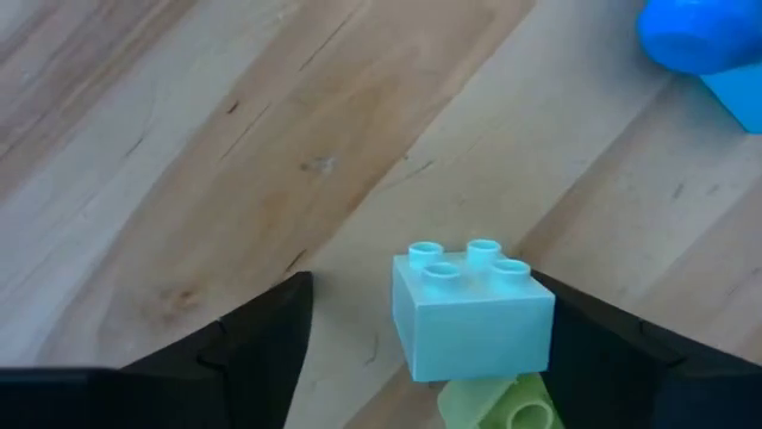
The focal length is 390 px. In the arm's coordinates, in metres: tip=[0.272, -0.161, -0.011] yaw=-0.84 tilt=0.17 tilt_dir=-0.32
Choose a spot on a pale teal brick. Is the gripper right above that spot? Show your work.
Pale teal brick: at (474, 310)
Spot straight below the gripper: (420, 285)
Offset right in the image ~ 0.005 m
Offset up in the image ~ 0.008 m, ignoring height (the point only appears below the landing spot because of the viewpoint)
Image right, in the arm's axes = (cos(yaw), sin(yaw)) = (cos(-0.84), sin(-0.84)) = (0.667, -0.745)
Image up, in the arm's axes = (-sin(yaw), cos(yaw)) = (0.745, 0.667)
Move = offset right * image right + offset up * image up = 0.005 * (0.667, -0.745) + 0.008 * (0.745, 0.667) = (0.009, 0.002) m
Goal = tip + move = (0.272, -0.161) + (0.009, 0.002) = (0.281, -0.159) m
Distance to move = sqrt(0.009**2 + 0.002**2) = 0.009 m
Lined up (within 0.02 m)? 0.009 < 0.02, so yes
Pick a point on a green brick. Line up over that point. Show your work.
Green brick: at (501, 404)
Spot straight below the gripper: (420, 285)
Offset right in the image ~ 0.018 m
Offset up in the image ~ -0.026 m
Image right, in the arm's axes = (cos(yaw), sin(yaw)) = (cos(-0.84), sin(-0.84)) = (0.667, -0.745)
Image up, in the arm's axes = (-sin(yaw), cos(yaw)) = (0.745, 0.667)
Move = offset right * image right + offset up * image up = 0.018 * (0.667, -0.745) + (-0.026) * (0.745, 0.667) = (-0.007, -0.031) m
Goal = tip + move = (0.272, -0.161) + (-0.007, -0.031) = (0.265, -0.192) m
Distance to move = sqrt((-0.007)**2 + (-0.031)**2) = 0.032 m
Lined up to begin with (within 0.02 m)? 0.032 >= 0.02, so no
